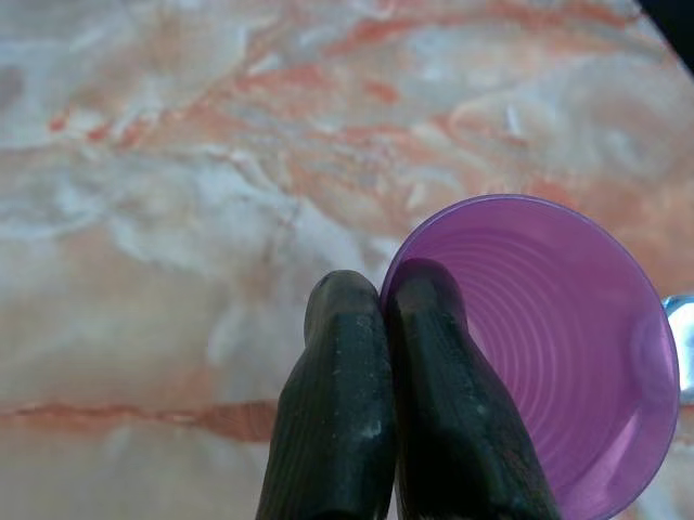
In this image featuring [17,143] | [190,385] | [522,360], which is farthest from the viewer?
[17,143]

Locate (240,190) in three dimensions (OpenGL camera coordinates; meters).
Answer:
(-0.060, 0.037, -0.233)

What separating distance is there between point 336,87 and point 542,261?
8.59 inches

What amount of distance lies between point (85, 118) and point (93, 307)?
128 mm

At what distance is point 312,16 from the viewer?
34.1 centimetres

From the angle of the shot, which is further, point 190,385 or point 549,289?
point 190,385

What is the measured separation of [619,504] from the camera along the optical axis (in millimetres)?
88

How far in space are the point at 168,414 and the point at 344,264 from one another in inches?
3.96

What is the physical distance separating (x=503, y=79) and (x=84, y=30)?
302 mm

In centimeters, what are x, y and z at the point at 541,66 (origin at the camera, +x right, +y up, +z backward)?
(15.1, 15.3, -34.0)

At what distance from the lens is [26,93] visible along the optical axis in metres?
0.26

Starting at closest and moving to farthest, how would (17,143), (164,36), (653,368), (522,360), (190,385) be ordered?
(653,368)
(522,360)
(190,385)
(17,143)
(164,36)

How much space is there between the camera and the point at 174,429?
0.17 meters

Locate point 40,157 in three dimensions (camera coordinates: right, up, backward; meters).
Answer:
(-0.167, 0.055, -0.231)

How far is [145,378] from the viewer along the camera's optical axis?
0.17 metres

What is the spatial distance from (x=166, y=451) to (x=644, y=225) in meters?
0.28

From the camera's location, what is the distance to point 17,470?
0.15 m

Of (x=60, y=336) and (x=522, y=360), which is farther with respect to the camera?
(x=60, y=336)

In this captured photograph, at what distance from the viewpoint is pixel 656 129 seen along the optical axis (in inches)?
12.23

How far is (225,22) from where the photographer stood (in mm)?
323

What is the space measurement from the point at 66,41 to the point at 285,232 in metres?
0.22

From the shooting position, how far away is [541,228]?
0.377 ft

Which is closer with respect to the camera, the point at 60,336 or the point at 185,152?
the point at 60,336
